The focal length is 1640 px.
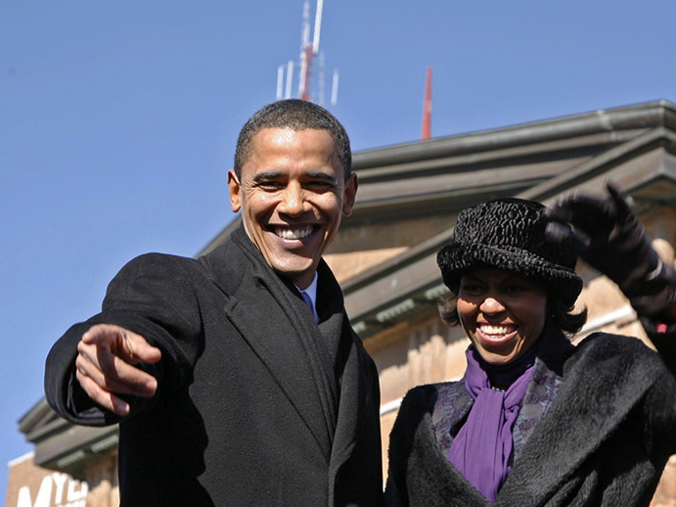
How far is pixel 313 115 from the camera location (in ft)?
12.9

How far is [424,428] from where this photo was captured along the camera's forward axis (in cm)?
406

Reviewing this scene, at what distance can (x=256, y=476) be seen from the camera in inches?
140

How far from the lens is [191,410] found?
3541mm

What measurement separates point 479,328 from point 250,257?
605 millimetres

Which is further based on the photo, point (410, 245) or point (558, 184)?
point (410, 245)

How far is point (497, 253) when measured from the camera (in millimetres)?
3926

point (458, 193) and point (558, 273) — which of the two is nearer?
point (558, 273)

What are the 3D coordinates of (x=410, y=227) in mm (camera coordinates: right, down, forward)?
(788, -281, 17887)

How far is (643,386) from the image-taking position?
385 cm

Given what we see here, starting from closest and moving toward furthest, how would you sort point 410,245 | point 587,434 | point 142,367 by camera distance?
point 142,367, point 587,434, point 410,245

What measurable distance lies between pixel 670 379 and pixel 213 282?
1.09 metres

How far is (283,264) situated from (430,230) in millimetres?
13798

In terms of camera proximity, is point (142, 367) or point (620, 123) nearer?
point (142, 367)

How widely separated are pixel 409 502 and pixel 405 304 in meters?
12.1

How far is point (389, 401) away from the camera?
647 inches

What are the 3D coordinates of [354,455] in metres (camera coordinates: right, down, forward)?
(0.04, 0.46, 3.74)

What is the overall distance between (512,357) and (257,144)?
0.81 meters

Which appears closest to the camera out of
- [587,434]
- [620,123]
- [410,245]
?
[587,434]

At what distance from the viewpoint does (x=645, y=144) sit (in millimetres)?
13659

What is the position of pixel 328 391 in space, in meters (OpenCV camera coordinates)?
(-0.02, 0.32, 3.76)

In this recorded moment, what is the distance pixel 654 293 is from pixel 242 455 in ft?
3.16

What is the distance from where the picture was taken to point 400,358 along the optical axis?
16513 mm
